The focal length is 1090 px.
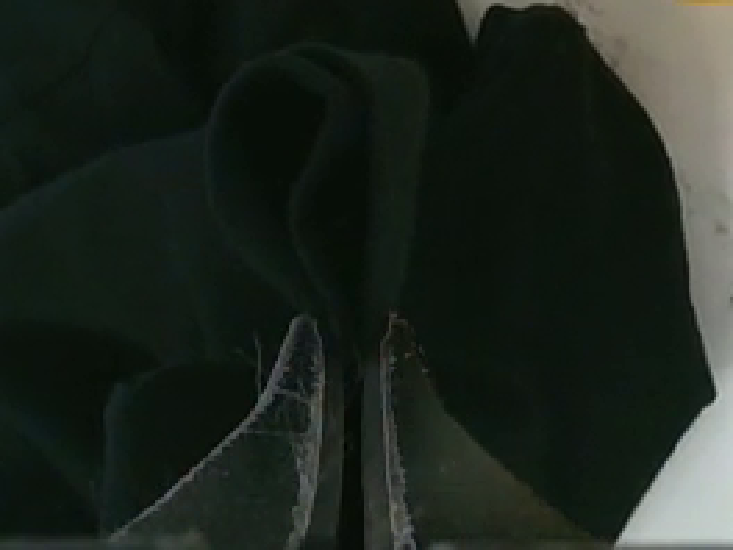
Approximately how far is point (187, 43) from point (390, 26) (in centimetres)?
5.3

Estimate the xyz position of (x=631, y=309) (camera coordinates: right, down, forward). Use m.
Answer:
(0.063, 0.008, 0.258)

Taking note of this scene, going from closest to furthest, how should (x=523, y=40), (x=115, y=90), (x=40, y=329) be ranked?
1. (x=523, y=40)
2. (x=115, y=90)
3. (x=40, y=329)

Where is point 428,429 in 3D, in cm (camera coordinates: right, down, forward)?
(0.6, 1.4, 10.5)

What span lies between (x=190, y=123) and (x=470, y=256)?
0.079 meters

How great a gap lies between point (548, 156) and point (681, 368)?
0.059 m

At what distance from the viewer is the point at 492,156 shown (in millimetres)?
258

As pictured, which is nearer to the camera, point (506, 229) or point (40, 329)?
point (506, 229)

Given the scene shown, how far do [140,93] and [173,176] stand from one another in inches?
1.02

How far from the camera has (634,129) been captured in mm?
252

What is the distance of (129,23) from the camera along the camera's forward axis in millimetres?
271

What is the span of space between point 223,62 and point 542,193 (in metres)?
0.087

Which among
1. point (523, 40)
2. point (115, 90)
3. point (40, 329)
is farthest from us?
point (40, 329)

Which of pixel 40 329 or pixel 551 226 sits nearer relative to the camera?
pixel 551 226

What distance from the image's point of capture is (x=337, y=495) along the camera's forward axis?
0.091 metres

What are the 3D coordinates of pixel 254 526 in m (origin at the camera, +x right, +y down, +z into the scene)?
(-0.008, 0.018, 0.082)

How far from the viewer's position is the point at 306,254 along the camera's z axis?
139mm

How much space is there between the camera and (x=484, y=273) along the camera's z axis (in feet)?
0.864

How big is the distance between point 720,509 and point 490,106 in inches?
4.58

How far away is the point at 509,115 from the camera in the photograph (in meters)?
0.255

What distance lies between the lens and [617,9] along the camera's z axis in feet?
0.833

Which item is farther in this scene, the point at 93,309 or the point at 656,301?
the point at 93,309

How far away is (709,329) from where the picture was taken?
26.5 centimetres
